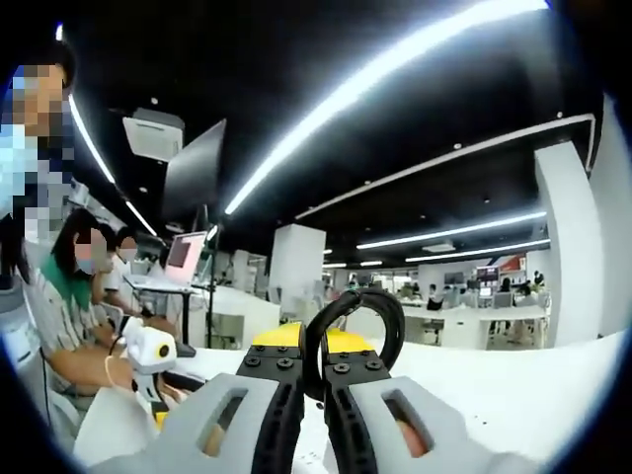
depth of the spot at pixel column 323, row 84 About 167.1 cm.
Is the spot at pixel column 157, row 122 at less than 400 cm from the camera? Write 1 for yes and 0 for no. 1
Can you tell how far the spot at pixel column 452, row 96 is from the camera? Looks like 143.1 cm.
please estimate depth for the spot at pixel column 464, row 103 It's about 144.5 cm away.
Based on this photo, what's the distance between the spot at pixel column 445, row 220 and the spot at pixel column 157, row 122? 547.1 cm or so.
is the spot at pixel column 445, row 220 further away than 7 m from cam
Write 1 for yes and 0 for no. 0
